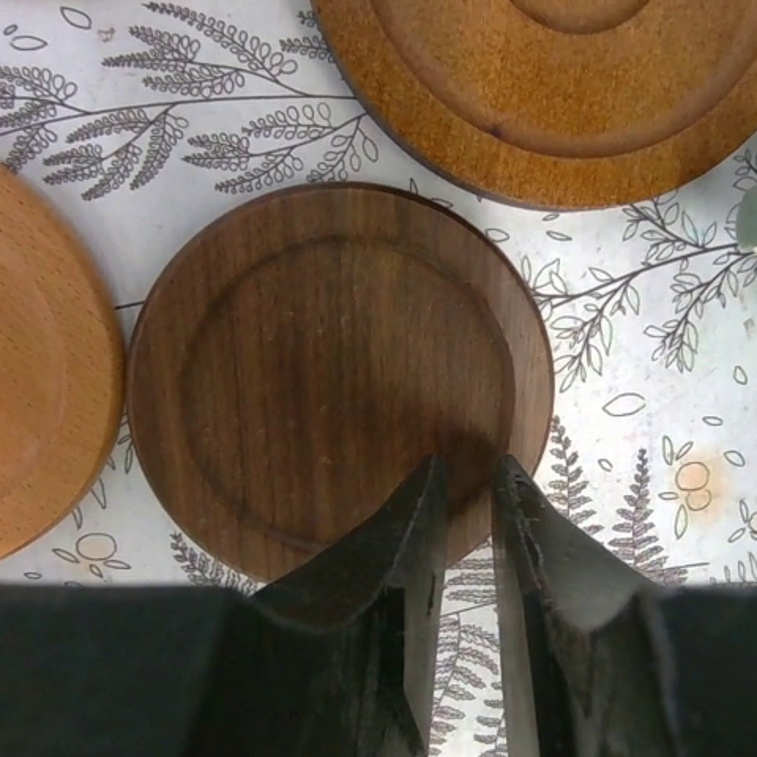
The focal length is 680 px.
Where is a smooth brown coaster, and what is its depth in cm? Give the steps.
Position in the image: (341, 343)
Endpoints: (128, 401), (549, 354)
Span in the image = √((549 - 128)² + (401 - 354)²) = 424 px
Actual span ≈ 8.9 cm
Depth = focal length · actual span / span in the image = 680 · 8.9 / 424 = 14.3 cm
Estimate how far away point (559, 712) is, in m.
0.06
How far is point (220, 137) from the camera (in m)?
0.14
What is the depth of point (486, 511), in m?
0.16
